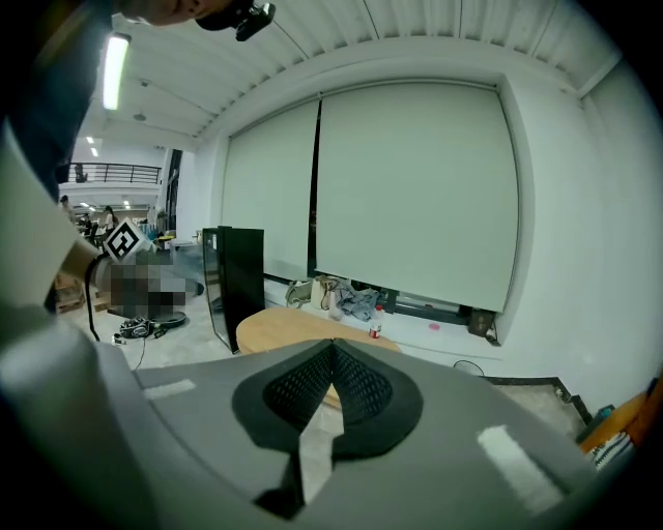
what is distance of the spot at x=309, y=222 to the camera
1.46 meters
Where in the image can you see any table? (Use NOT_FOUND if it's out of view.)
x=289, y=326
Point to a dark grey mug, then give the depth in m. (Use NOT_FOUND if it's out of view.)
NOT_FOUND
